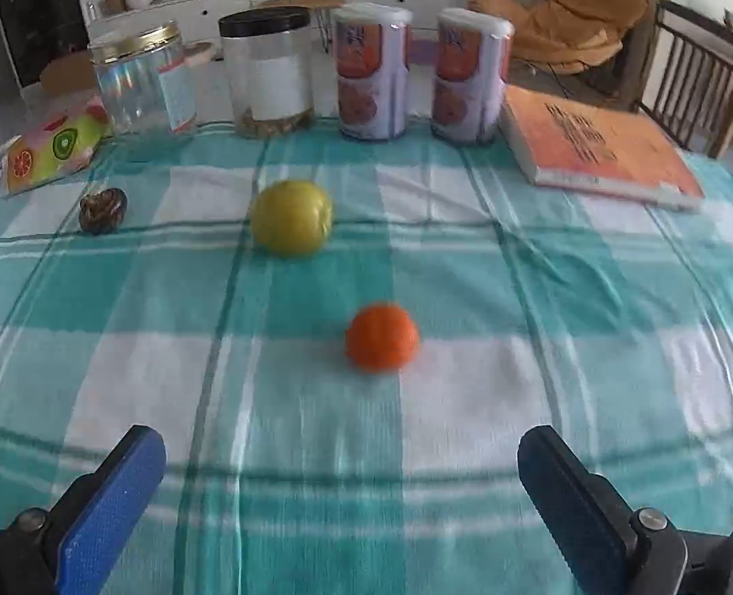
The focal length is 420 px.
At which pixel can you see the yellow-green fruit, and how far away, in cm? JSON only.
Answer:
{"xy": [293, 218], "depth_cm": 23.6}

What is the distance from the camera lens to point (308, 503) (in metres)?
0.166

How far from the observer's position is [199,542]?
0.492ft

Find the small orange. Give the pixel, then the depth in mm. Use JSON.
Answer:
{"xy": [381, 337], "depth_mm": 197}

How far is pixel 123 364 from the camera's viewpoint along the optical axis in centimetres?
20.7

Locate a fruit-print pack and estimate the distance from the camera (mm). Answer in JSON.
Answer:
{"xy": [53, 149], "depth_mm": 322}

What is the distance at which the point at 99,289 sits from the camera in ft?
0.799

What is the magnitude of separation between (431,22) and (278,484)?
106.07 inches

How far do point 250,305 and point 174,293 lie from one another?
0.052 meters

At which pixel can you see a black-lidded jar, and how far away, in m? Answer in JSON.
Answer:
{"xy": [269, 71], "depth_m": 0.319}

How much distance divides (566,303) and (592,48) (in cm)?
155.2

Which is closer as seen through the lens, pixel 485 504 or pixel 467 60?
pixel 485 504

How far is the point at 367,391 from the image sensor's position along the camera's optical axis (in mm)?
204

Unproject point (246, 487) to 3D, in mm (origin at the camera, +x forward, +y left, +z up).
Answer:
(168, 53, -85)

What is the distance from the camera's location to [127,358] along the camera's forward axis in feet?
0.689

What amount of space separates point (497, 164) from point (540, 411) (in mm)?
232

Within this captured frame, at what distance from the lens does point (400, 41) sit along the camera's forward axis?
0.971 ft

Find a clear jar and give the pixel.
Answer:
(142, 78)

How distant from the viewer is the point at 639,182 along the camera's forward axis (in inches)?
12.20

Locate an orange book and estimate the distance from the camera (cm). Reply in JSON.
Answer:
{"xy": [600, 149], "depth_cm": 33.3}

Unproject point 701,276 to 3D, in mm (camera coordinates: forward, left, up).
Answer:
(265, -277, 20)

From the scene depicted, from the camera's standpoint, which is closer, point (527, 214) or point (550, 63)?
point (527, 214)

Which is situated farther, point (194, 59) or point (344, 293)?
point (194, 59)
